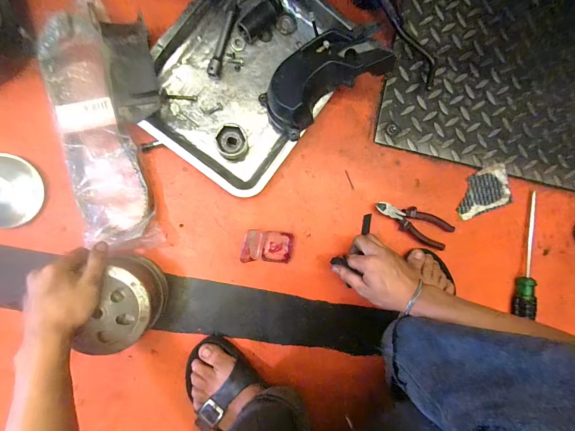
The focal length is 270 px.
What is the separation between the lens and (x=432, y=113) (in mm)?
522

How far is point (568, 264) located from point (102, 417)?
0.937 meters

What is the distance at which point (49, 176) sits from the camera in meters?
0.444

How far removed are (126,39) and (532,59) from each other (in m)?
0.742

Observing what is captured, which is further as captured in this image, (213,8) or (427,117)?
(427,117)

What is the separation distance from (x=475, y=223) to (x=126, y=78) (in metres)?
0.670

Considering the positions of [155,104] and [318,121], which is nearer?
[155,104]

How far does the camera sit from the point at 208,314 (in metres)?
0.480

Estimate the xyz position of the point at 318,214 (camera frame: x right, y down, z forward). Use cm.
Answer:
(5.7, -0.1, 50.0)

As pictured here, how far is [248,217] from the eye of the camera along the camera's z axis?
0.484m

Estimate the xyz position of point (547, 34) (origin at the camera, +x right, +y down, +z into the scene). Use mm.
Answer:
(511, -355, 539)

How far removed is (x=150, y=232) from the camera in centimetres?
43.0

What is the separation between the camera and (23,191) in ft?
1.416

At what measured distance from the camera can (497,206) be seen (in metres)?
0.543

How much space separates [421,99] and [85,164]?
0.590 meters

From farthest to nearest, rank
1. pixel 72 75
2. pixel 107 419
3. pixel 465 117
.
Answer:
pixel 465 117
pixel 107 419
pixel 72 75

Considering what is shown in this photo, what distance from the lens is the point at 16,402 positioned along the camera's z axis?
290 mm

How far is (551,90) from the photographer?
554 millimetres

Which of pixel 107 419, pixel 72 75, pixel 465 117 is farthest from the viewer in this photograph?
pixel 465 117

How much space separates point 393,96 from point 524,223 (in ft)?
1.192

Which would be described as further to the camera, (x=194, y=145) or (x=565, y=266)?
(x=565, y=266)

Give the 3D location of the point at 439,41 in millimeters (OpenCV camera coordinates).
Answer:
(286, -328, 519)

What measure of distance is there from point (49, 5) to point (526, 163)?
2.910 ft
